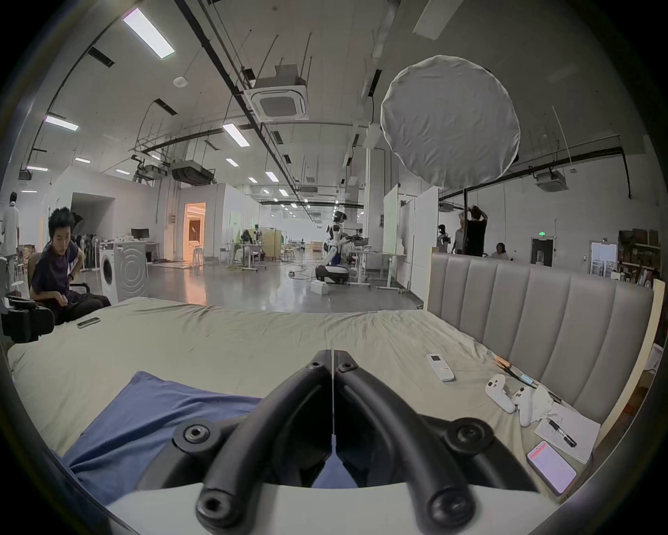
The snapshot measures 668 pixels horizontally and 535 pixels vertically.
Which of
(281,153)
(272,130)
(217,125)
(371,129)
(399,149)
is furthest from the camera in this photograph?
(281,153)

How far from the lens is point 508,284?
20.65 inches

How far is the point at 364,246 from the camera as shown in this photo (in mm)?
4292

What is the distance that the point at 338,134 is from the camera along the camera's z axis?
5.828m

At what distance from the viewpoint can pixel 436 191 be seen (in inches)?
94.65

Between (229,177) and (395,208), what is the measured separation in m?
6.582

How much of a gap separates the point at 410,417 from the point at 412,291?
141.40 inches

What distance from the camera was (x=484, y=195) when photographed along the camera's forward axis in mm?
5964

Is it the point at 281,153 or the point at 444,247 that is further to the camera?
the point at 281,153

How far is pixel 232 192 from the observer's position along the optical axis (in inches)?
258.13

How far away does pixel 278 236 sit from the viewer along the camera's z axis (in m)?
6.814

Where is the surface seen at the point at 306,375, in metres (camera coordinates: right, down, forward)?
(-0.012, 0.049, 0.080)

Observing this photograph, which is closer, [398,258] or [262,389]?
[262,389]

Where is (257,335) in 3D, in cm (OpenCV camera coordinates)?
(-30.7, 27.0, 72.3)

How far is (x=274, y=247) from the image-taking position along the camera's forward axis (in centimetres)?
682.3

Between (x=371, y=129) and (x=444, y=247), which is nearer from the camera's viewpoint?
(x=371, y=129)

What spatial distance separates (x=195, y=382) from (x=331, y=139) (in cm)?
746.6

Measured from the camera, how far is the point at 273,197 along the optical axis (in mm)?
7338

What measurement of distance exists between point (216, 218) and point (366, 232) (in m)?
5.298

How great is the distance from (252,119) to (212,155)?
3.726 meters

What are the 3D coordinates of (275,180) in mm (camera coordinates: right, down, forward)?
(-2294, -3404, 7066)

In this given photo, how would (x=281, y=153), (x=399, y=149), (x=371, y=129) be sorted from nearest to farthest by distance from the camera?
(x=399, y=149) < (x=371, y=129) < (x=281, y=153)

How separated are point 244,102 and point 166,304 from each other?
4011mm
